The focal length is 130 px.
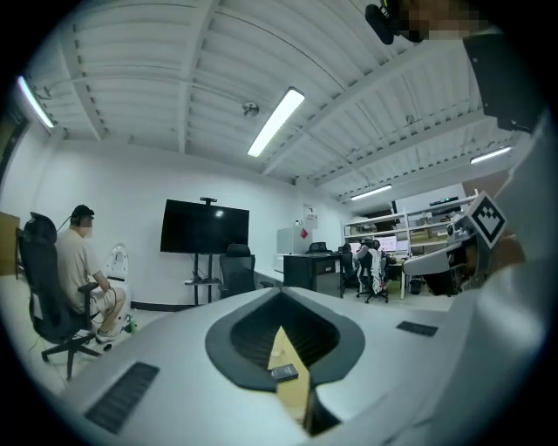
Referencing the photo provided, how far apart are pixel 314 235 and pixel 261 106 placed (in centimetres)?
446.2

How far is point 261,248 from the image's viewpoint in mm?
3935

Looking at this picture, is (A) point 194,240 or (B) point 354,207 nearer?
(A) point 194,240

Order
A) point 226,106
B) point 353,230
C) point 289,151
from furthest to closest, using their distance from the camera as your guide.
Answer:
point 353,230 → point 289,151 → point 226,106

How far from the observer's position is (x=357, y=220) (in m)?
6.26

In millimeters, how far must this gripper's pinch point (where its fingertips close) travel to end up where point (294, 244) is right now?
3627

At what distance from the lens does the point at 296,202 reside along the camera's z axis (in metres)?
5.16

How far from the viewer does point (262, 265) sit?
3810 mm

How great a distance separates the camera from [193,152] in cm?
334.1

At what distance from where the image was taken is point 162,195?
2686 mm

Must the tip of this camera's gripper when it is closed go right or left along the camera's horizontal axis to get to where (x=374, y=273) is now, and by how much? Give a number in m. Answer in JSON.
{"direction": "right", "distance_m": 2.592}

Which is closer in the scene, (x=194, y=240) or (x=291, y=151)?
(x=194, y=240)

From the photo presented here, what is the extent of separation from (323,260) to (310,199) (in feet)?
13.62

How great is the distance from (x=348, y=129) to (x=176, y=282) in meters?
5.79

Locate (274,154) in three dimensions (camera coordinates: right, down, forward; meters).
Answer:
(-0.280, -2.100, 3.906)

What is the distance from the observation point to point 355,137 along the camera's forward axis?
3.12m

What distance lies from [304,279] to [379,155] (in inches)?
176.41

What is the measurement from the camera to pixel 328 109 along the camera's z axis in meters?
2.19

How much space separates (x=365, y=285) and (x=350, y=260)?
3.676ft

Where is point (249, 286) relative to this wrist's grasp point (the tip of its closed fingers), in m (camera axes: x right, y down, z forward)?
(-0.676, 1.264, 2.340)

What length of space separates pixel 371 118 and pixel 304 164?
2588 millimetres

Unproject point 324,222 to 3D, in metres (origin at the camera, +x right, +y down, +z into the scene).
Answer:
(1.832, 0.076, 5.641)

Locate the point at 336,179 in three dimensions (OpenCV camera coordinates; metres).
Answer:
(2.298, -1.782, 5.362)

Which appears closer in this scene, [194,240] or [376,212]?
[194,240]

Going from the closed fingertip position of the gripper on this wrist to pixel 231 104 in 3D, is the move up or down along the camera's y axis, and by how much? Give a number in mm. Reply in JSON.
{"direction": "up", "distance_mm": 2583}

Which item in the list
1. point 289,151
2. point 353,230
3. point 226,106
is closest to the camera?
point 226,106

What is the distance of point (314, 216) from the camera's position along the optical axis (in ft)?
17.38
